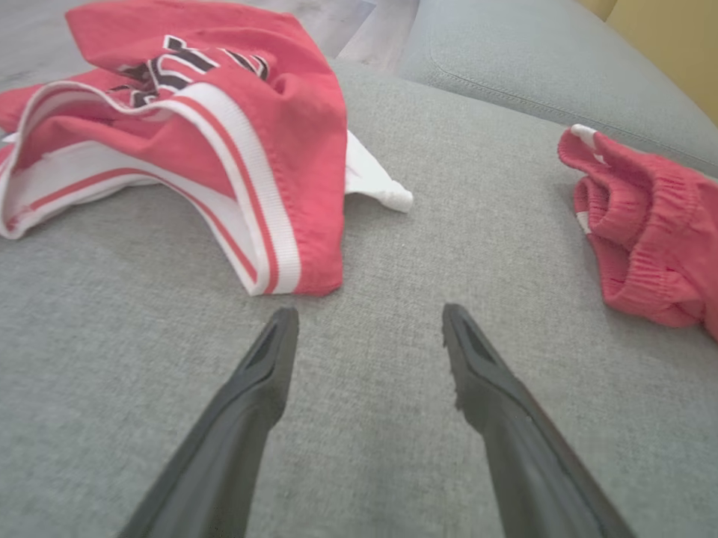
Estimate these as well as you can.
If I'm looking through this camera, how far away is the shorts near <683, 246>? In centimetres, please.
It's 15.5 centimetres away.
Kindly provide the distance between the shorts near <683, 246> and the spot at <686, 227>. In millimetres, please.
It's about 9 millimetres.
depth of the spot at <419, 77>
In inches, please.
Roughly 21.4 inches.
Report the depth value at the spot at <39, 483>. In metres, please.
0.103 metres or so.
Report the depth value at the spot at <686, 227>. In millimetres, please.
152 millimetres or so.
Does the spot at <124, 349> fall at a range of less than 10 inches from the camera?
Yes
